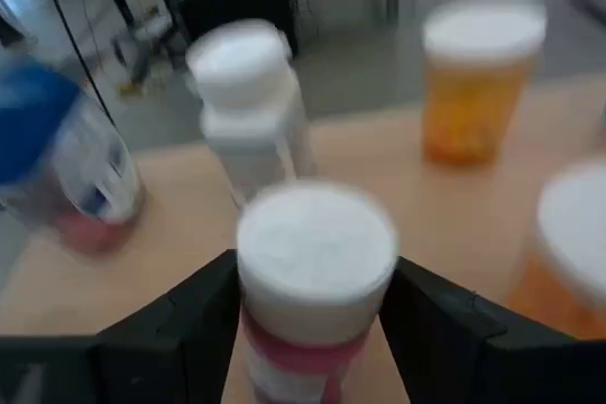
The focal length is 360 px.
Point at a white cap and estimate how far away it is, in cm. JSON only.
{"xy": [318, 250], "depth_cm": 8.4}
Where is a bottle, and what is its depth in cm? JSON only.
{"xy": [254, 119], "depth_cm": 14.9}
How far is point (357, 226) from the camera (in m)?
0.09
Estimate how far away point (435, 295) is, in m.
0.07
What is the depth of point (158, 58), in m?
2.75
